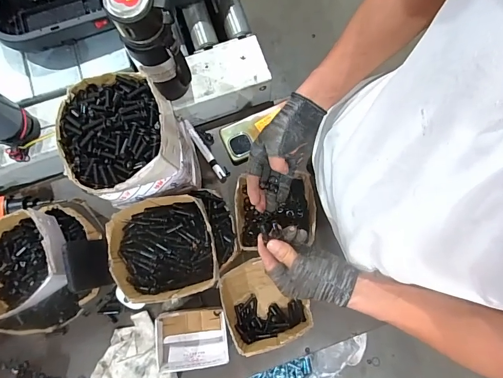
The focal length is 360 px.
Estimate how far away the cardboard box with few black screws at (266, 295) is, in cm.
64.1
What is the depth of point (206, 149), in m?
0.710
